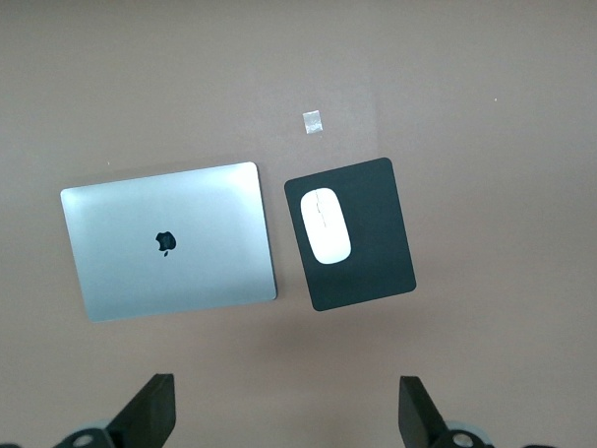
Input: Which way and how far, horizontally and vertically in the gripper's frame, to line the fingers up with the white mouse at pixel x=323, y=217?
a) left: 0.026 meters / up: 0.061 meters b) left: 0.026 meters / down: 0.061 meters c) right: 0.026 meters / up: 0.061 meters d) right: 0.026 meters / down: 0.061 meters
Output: c)
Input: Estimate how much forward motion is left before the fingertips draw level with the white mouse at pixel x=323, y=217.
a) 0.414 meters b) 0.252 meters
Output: a)
